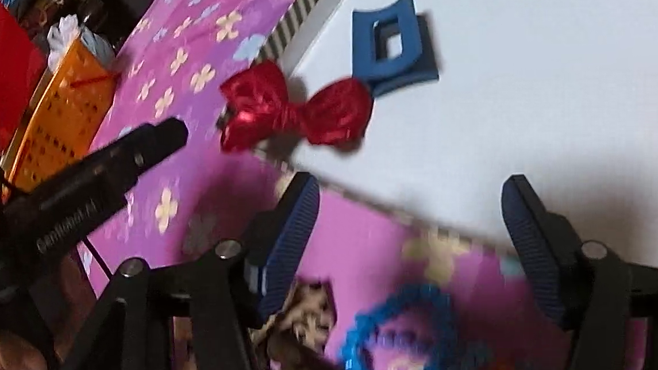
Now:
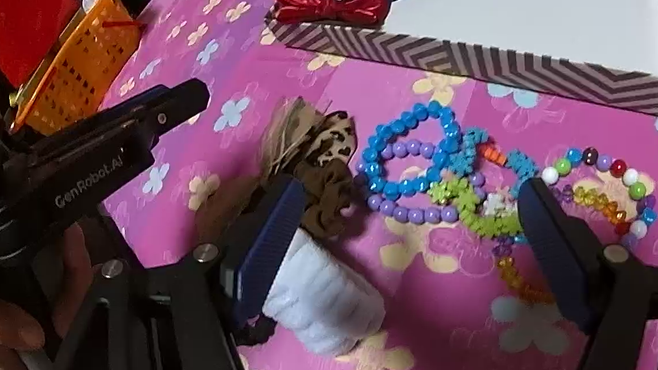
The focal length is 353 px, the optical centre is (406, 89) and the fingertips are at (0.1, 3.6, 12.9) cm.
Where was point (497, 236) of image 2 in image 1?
out of view
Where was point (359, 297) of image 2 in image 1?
out of view
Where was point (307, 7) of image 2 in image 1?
[262, 116]
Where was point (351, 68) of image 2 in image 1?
[327, 203]
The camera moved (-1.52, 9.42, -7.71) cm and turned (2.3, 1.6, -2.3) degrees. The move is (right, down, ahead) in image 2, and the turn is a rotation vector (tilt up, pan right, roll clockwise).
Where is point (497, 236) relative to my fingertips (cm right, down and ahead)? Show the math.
Match in image 1: out of view, so can't triangulate
Estimated depth ≈ 16.6 cm
Right of the camera ≈ 4.7 cm
Down from the camera ≈ 7.6 cm
From the fingertips = (right, down, depth) - fingertips = (4.7, 7.6, 16.6) - (0.1, 3.6, 12.9) = (4.6, 4.0, 3.7) cm
Between the fingers? no
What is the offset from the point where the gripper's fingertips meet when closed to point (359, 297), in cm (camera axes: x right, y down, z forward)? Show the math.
Match in image 1: out of view, so can't triangulate
Estimated depth ≈ 14.6 cm
Right of the camera ≈ -2.3 cm
Down from the camera ≈ 9.9 cm
From the fingertips = (right, down, depth) - fingertips = (-2.3, 9.9, 14.6) - (0.1, 3.6, 12.9) = (-2.4, 6.3, 1.7) cm
Between the fingers? no
